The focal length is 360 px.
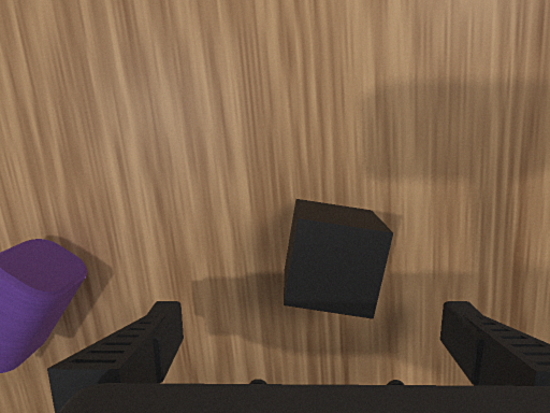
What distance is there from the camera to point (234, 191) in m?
0.158

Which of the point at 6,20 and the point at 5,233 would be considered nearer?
the point at 6,20

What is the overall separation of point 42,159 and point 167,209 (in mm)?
58

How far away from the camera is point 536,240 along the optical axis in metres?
0.158

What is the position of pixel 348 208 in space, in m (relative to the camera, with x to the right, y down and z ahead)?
(0.032, 0.001, 0.155)

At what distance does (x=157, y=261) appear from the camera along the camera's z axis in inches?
6.58

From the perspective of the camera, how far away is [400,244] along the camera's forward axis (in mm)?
161

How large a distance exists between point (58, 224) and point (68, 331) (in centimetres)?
5.5

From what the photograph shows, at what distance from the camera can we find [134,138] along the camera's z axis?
0.507ft

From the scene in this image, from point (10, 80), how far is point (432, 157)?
18.1 centimetres

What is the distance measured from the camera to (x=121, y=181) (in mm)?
159

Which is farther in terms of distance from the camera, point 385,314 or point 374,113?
point 385,314

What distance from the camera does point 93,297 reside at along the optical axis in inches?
6.79

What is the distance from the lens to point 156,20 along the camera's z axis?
0.471 ft

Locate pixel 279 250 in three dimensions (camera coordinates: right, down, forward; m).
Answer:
(0.002, 0.020, 0.164)

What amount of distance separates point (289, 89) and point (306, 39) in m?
0.020
